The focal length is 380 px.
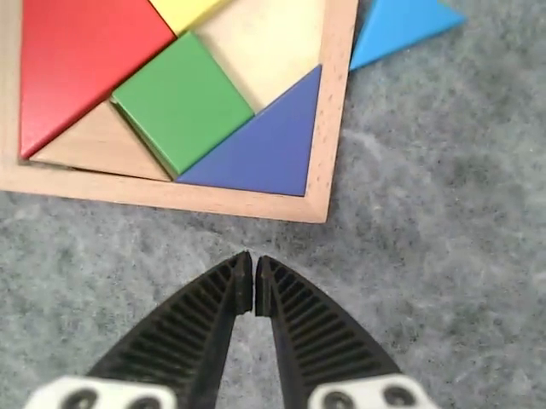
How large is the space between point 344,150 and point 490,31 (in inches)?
2.97

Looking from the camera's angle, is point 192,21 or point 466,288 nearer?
point 192,21

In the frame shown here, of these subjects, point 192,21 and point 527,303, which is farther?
point 527,303

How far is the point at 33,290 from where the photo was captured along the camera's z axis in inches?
6.12

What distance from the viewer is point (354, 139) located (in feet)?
0.511

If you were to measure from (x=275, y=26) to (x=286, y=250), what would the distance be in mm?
87

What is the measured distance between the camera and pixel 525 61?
157 millimetres

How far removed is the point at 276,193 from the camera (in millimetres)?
152

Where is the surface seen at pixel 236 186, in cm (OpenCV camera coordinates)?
(-1.7, -0.7, 15.0)

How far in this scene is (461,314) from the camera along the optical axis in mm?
170

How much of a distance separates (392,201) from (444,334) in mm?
65

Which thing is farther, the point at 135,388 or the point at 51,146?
the point at 51,146

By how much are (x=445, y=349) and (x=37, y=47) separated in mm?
204

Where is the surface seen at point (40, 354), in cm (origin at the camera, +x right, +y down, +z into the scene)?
(-9.9, 6.2, 15.9)

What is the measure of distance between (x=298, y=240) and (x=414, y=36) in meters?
0.091

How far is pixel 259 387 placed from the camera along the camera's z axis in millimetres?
168

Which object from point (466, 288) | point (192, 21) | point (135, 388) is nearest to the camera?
point (135, 388)

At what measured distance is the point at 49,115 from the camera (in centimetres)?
14.0

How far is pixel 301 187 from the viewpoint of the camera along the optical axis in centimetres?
15.0

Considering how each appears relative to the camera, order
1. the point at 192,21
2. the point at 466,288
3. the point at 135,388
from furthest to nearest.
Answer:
the point at 466,288
the point at 192,21
the point at 135,388

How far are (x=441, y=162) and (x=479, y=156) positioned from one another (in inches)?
0.64

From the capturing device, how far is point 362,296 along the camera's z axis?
16.5 cm

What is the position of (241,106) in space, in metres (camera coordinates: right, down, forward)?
(-0.015, -0.037, 0.144)
